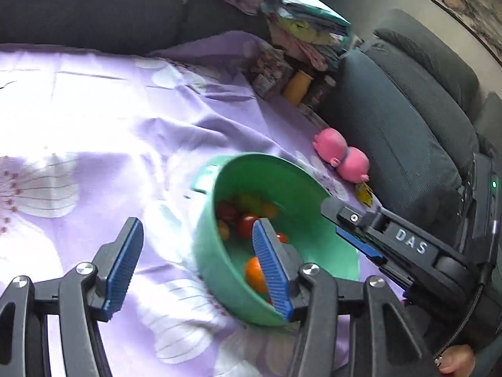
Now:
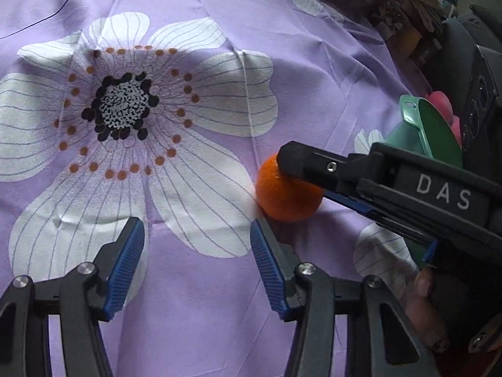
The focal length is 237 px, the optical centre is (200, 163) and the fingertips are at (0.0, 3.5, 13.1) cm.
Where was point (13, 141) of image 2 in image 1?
out of view
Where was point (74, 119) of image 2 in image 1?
out of view
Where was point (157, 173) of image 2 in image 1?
out of view
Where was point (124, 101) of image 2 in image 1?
out of view
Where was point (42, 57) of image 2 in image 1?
out of view
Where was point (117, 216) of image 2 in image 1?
out of view
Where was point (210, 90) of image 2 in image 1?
[28, 185]
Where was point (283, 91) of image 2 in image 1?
[85, 178]
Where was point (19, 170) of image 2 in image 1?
out of view
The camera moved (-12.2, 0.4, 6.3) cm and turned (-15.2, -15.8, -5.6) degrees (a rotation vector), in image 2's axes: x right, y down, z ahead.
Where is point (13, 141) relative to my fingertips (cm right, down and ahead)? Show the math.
In image 1: out of view, so can't triangulate
Estimated depth ≈ 11.4 cm
Right of the camera ≈ -11.9 cm
Down from the camera ≈ -1.4 cm
Offset = (right, down, depth) - fingertips = (-11.9, -1.4, 11.4) - (0.0, 3.5, 13.1) = (-11.9, -4.9, -1.7) cm
Between the fingers? no
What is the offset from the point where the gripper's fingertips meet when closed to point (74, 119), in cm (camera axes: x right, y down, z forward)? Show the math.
In image 1: out of view, so can't triangulate
Estimated depth ≈ 13.9 cm
Right of the camera ≈ -8.4 cm
Down from the camera ≈ -2.9 cm
Offset = (right, down, depth) - fingertips = (-8.4, -2.9, 13.9) - (0.0, 3.5, 13.1) = (-8.4, -6.4, 0.8) cm
Between the fingers? no
